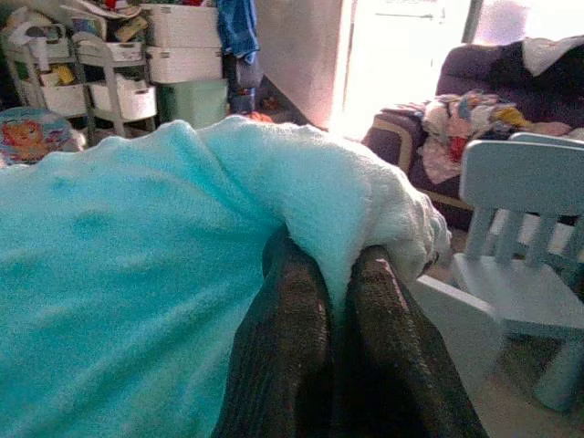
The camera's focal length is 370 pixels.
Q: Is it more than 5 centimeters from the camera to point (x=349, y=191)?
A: Yes
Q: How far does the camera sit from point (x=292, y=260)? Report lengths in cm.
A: 7.2 centimeters
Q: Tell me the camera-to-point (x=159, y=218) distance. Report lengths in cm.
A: 10.5 centimeters
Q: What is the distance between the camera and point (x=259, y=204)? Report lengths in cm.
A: 10.3 centimeters
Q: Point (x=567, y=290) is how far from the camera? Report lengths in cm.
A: 101.5 centimeters
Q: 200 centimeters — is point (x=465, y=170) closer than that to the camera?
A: Yes
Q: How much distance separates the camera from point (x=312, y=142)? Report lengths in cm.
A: 9.5 centimeters
